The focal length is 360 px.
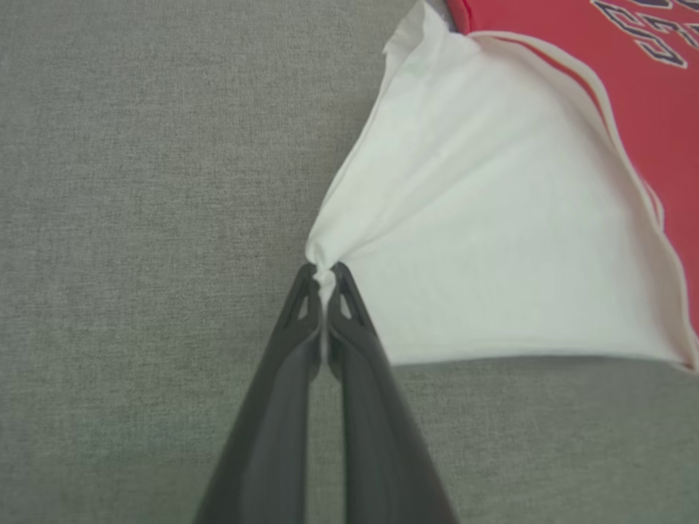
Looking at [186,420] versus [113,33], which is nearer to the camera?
[186,420]

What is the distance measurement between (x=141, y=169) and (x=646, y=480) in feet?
0.828

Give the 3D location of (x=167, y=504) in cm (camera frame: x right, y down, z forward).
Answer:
(-6.4, 8.6, 11.9)

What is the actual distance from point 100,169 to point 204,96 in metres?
0.059

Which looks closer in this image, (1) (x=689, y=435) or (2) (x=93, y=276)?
(2) (x=93, y=276)

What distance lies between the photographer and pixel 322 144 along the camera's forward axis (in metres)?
0.163

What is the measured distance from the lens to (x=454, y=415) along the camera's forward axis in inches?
5.73

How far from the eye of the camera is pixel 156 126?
152 mm

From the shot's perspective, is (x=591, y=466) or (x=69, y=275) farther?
(x=591, y=466)

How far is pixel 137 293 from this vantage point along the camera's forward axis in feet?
0.433

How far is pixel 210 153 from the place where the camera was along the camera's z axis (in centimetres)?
15.2

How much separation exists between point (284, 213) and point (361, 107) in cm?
6.8

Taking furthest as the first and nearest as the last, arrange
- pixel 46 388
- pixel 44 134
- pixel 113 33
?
pixel 113 33 → pixel 44 134 → pixel 46 388

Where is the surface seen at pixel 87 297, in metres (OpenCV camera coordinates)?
(-0.103, 0.014, 0.128)

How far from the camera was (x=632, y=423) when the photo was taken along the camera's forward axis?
0.160 metres

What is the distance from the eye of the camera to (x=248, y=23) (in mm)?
178

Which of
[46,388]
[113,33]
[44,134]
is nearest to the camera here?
[46,388]

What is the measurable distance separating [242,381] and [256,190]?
80 millimetres

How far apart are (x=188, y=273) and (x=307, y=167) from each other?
2.75 inches

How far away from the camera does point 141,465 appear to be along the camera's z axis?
0.392ft

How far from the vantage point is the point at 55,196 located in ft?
0.447

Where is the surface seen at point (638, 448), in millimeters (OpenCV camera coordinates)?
(121, 78, 159)
